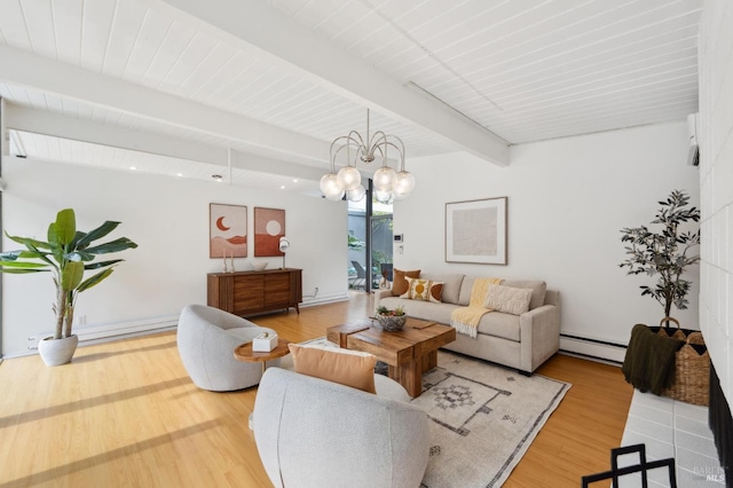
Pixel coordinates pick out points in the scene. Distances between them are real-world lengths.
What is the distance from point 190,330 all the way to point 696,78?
188 inches

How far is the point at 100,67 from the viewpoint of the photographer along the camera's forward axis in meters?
2.47

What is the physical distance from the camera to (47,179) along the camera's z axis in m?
4.15

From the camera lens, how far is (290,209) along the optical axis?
671cm

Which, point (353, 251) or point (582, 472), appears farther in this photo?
point (353, 251)

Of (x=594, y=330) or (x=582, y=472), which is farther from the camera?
(x=594, y=330)

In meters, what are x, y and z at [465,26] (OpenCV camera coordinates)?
(0.61, -1.34, 1.94)

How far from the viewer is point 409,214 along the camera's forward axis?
18.4ft

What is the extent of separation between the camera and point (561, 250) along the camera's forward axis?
157 inches

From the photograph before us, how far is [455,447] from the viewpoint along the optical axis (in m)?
2.14

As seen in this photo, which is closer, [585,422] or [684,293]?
[585,422]

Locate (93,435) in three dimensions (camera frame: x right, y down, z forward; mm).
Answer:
(-1980, 1391, 2287)

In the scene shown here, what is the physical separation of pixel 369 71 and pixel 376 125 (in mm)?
1395

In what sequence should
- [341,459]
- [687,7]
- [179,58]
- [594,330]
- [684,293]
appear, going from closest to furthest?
[341,459], [687,7], [179,58], [684,293], [594,330]

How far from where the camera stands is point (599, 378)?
10.6ft

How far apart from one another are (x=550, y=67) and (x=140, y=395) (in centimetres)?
444

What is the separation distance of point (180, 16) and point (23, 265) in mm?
3461

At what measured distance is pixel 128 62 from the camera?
7.89ft

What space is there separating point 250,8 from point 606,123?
373 centimetres

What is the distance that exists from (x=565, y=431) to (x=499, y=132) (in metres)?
3.21

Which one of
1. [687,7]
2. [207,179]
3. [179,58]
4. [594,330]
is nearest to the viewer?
[687,7]

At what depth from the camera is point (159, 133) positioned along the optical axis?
4.02m

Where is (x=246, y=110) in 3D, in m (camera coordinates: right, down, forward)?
(-1.26, -1.40, 3.32)
